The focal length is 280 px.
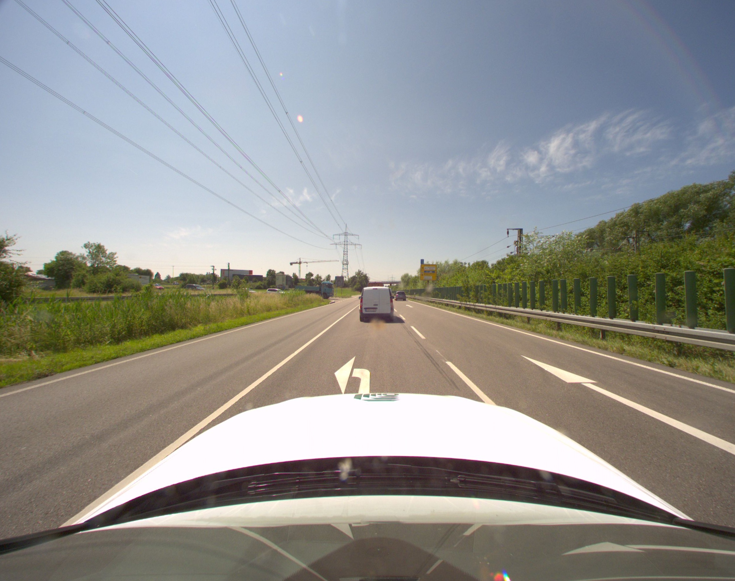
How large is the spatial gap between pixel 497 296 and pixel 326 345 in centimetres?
1106

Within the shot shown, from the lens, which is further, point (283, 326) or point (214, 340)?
point (283, 326)

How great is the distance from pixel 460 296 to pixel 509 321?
923cm

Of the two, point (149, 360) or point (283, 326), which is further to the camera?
point (283, 326)

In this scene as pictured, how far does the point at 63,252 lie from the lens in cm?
7089

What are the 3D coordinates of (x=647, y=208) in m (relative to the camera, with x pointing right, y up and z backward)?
(45.82, 13.21, -45.89)

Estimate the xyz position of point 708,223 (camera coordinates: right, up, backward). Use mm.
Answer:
(52899, 10200, -43342)

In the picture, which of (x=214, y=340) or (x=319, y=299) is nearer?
(x=214, y=340)

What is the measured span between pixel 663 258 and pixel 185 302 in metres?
17.9

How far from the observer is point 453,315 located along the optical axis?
16.9 metres

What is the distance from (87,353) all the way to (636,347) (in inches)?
523

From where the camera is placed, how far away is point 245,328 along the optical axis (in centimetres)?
1196

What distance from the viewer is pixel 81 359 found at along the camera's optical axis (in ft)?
20.7

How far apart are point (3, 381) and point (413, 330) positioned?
10.1 metres

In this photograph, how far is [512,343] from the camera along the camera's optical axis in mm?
7814

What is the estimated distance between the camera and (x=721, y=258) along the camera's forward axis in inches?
271

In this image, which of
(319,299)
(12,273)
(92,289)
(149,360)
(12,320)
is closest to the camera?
(149,360)

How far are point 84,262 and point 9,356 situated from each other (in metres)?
79.6

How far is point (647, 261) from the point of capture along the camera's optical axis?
9.47 m

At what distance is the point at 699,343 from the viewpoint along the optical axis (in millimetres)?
5489

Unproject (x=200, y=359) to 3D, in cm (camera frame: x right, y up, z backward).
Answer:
(-406, -164, -648)

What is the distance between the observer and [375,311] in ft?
43.7

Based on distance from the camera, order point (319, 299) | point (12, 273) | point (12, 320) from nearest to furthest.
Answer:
1. point (12, 320)
2. point (12, 273)
3. point (319, 299)
